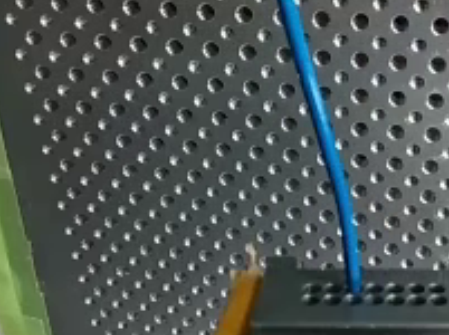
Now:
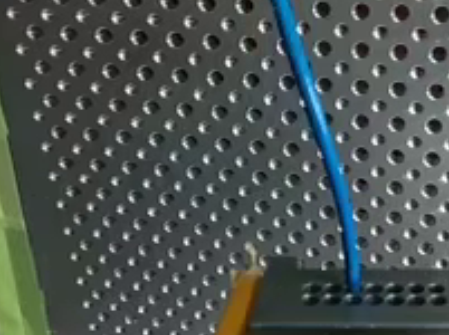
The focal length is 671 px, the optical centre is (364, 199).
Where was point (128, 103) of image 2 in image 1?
[121, 75]
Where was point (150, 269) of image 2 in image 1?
[147, 244]
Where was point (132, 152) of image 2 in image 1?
[127, 126]
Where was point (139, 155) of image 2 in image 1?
[133, 128]
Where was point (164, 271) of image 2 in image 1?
[160, 246]
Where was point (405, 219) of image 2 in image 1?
[405, 196]
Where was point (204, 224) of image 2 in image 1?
[200, 199]
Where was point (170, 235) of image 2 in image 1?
[167, 210]
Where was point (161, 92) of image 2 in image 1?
[155, 64]
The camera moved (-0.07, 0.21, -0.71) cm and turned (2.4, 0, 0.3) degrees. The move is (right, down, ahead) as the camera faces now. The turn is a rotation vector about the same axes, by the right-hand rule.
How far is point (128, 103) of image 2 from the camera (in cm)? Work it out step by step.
Match in image 1: (121, 75)
Lens distortion: small
With the camera's turn undone = (121, 75) rotated by (-2.4, 0, -0.3) degrees = (122, 105)
Parallax in x = 122 - 128 = -6 px, too small to triangulate
Depth ≈ 38.3 cm
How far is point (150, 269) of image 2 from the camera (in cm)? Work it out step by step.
Match in image 1: (147, 244)
Lens distortion: small
With the camera's turn undone = (147, 244) rotated by (-2.4, 0, -0.3) degrees = (147, 273)
Parallax in y = 273 - 269 = 4 px, too small to triangulate
Depth ≈ 44.3 cm
